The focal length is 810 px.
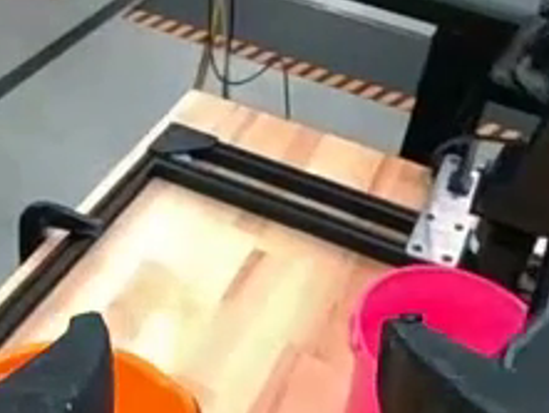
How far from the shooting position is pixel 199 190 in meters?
0.879

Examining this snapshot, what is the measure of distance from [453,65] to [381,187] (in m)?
0.257

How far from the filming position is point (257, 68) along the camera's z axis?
2.764 metres

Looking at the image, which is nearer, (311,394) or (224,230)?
(311,394)

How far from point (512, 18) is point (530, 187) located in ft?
1.291

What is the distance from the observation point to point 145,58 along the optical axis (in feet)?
8.941

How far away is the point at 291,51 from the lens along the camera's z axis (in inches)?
113.50

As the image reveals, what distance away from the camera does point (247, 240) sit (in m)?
0.835

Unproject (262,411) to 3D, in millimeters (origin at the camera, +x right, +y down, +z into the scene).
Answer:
(-13, 171, 673)

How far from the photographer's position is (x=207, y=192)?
2.881 ft

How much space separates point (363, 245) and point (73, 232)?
295mm

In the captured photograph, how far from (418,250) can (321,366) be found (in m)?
0.179

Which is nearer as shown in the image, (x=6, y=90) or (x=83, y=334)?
(x=83, y=334)

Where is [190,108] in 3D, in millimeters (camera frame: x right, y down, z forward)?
(-107, -120, 985)

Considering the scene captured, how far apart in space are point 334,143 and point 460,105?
0.755 ft

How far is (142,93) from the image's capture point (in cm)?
255.6

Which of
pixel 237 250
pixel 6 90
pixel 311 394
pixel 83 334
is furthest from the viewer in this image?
pixel 6 90

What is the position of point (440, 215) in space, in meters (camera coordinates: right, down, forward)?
(0.170, 0.009, 0.871)

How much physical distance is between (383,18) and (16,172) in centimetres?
162.3

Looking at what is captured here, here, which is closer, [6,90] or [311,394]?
[311,394]

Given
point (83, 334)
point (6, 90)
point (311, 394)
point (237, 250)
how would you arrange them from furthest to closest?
point (6, 90) → point (237, 250) → point (311, 394) → point (83, 334)

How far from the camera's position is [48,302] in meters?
0.725

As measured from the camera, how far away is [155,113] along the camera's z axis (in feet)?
8.165
